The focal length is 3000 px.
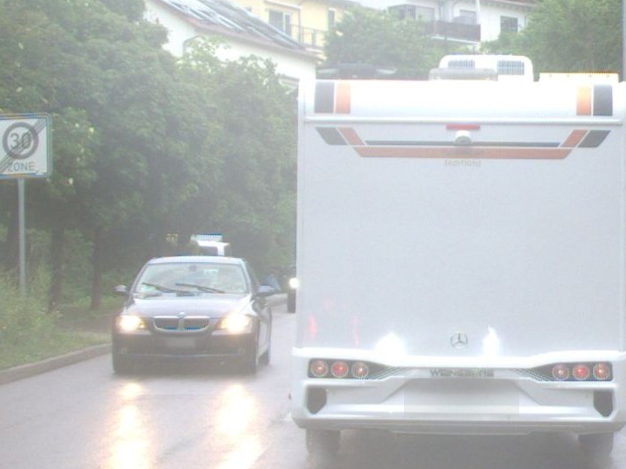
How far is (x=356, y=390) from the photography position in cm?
1930

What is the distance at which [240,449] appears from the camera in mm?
22218

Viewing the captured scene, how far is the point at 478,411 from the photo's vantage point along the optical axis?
758 inches

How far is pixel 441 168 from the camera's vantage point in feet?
63.6

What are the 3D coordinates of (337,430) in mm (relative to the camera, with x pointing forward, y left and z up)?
(19327, -154, -1256)

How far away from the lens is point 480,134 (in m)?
19.4

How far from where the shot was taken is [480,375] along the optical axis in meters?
19.2

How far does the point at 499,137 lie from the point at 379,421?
1.98 m

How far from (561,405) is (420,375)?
931 mm

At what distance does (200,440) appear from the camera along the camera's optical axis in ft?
76.8

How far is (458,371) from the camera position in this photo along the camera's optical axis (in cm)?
1928

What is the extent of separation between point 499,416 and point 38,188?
104 ft

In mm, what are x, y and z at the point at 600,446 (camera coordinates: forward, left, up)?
(19804, -1906, -1399)

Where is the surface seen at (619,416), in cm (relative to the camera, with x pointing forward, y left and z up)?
(1925, -197, -117)

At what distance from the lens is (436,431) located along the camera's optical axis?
1934cm

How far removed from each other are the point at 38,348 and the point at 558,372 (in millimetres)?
18389
